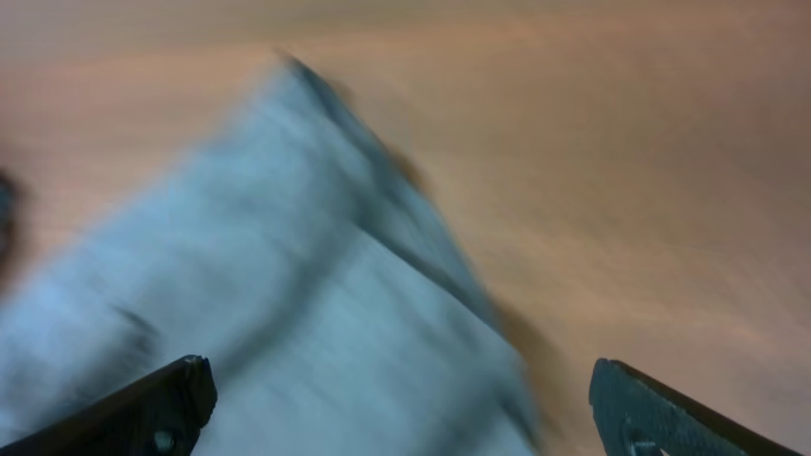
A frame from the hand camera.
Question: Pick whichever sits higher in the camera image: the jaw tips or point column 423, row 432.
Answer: the jaw tips

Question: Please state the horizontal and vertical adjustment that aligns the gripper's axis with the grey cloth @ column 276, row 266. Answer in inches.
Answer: left by 3.1 inches; down by 2.3 inches

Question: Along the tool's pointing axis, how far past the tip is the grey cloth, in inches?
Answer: 6.0 inches

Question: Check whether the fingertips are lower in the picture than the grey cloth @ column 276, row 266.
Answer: yes

